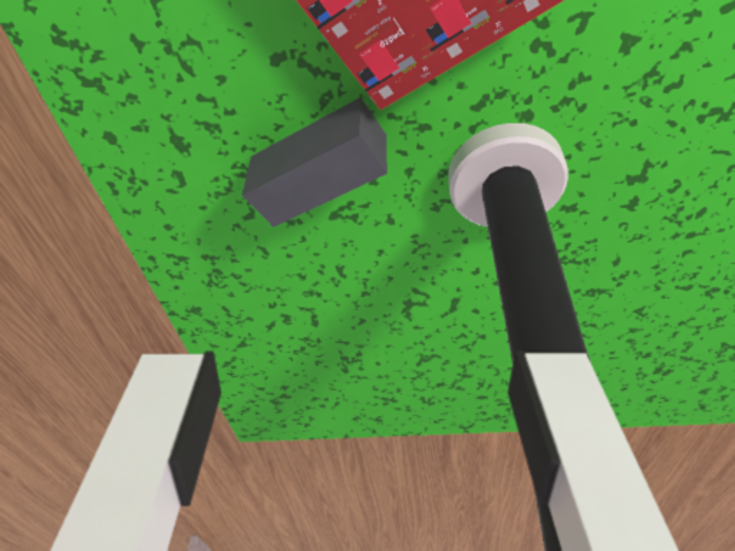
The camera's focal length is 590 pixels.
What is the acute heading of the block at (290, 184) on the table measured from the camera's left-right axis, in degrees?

Approx. 31°.

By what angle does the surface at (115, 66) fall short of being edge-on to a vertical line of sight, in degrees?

Approx. 90°.

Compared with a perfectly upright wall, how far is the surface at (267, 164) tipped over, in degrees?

Approx. 0°.

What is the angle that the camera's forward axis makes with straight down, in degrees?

Approx. 48°.

